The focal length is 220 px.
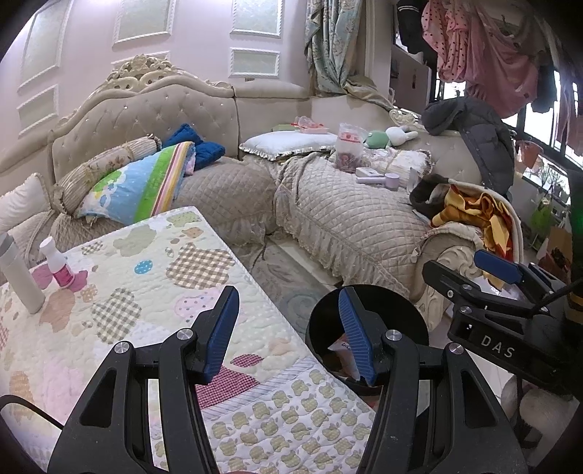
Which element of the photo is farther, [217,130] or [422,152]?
[217,130]

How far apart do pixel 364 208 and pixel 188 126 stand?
1.182 m

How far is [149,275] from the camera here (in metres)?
0.351

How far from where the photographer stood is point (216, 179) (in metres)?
1.068

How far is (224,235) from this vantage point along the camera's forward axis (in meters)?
1.154

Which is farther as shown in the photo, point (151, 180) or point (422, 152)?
point (422, 152)

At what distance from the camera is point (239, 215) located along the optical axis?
3.780 feet

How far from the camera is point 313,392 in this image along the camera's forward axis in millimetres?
210

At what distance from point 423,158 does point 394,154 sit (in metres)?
0.167

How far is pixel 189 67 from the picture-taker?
1.230 meters

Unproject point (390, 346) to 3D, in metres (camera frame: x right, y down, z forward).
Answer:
(0.038, 0.040, 0.071)

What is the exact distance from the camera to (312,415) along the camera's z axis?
0.608 ft

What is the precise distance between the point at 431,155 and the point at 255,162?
3.741 ft

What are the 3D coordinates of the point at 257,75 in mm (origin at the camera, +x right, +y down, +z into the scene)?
(-272, -1408, 1562)

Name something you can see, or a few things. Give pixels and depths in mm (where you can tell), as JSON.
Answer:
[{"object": "round black waste bin", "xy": [405, 310], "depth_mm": 346}, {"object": "tall white cylindrical bottle", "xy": [16, 275]}, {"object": "small white-capped pink bottle", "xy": [58, 263]}]

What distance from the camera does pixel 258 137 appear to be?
151.1 centimetres

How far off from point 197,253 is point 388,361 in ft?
1.317
